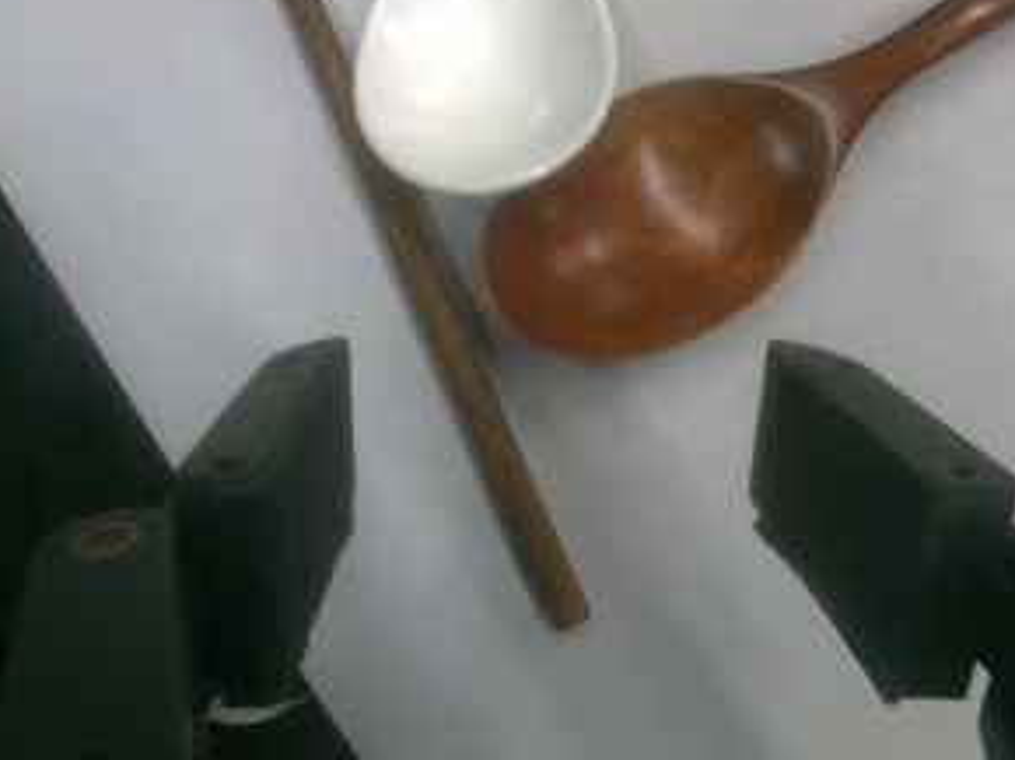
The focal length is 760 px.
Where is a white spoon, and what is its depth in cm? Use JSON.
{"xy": [484, 85], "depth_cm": 12.2}
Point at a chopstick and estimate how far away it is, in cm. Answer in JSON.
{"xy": [565, 611], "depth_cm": 13.1}
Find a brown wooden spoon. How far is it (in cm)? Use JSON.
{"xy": [652, 236], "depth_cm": 11.7}
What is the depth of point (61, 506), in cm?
16.7
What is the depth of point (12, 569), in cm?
16.9
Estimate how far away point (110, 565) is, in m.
0.063
